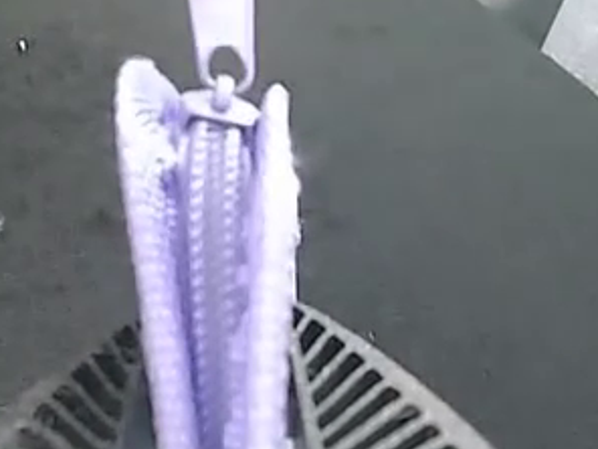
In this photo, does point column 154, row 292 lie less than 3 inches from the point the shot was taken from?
no
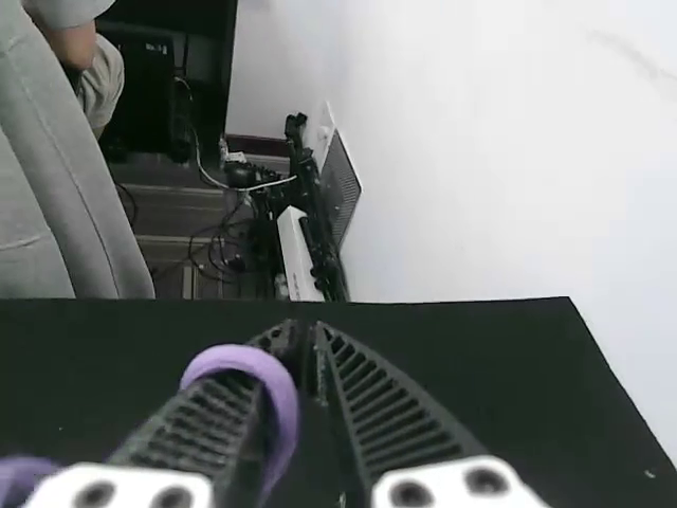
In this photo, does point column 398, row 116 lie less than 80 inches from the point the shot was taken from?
yes
